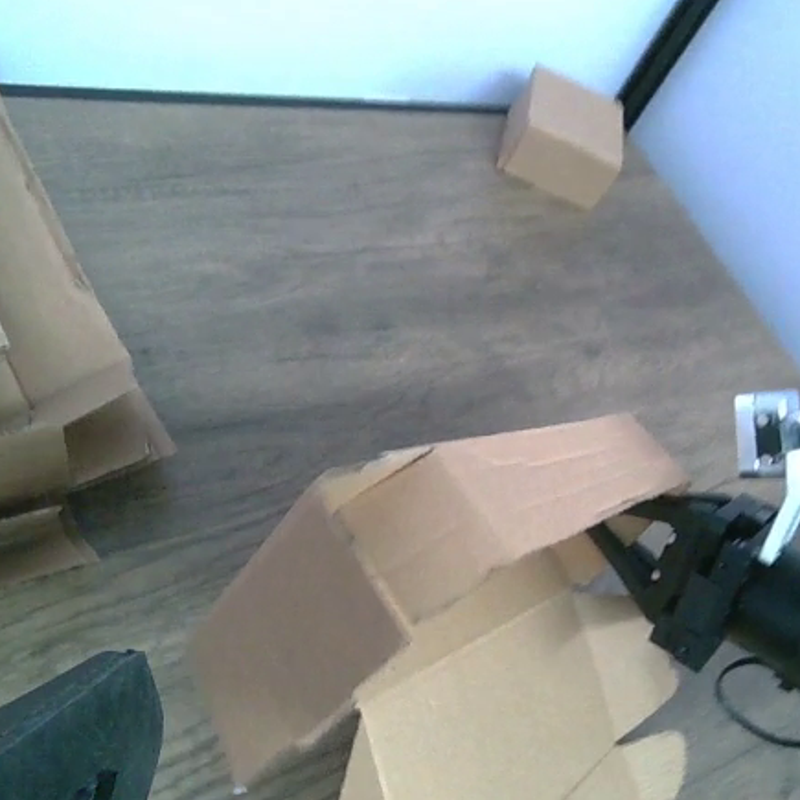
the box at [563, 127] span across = 123 millimetres.
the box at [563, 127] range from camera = 685 millimetres.
